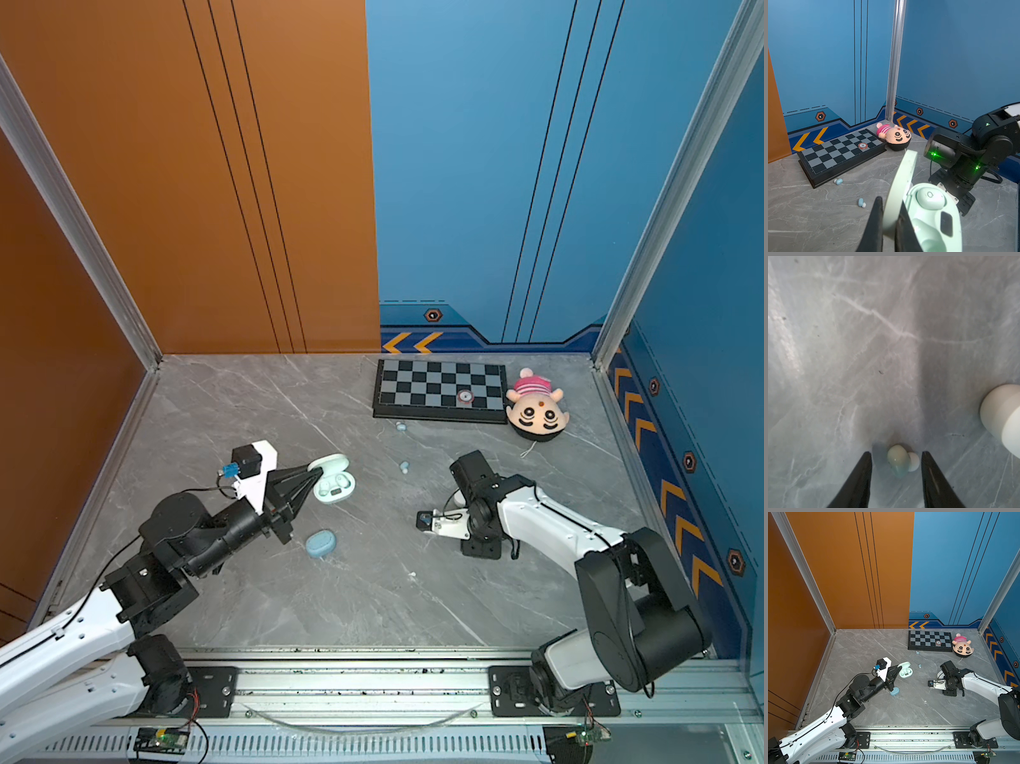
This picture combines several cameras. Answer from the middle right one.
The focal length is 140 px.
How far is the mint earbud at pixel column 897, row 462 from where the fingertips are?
0.8 centimeters.
